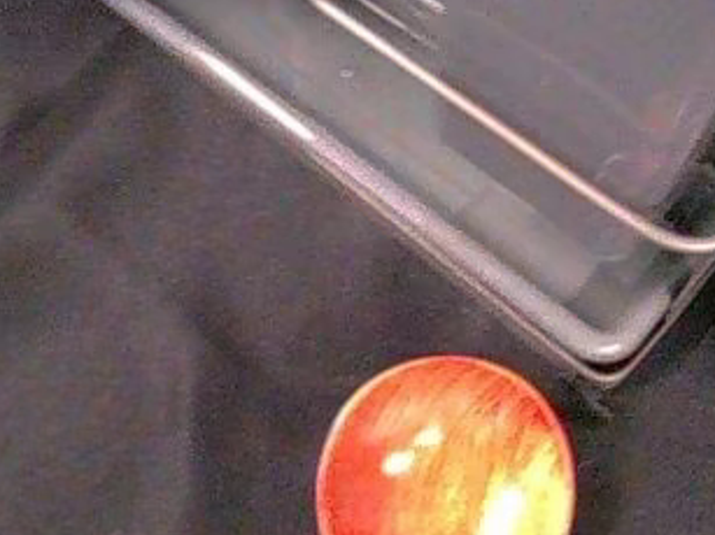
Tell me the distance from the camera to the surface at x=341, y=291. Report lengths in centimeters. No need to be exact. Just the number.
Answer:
26
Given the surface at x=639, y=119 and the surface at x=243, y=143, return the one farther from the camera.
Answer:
surface at x=243, y=143
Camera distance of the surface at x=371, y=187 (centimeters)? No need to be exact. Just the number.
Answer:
26
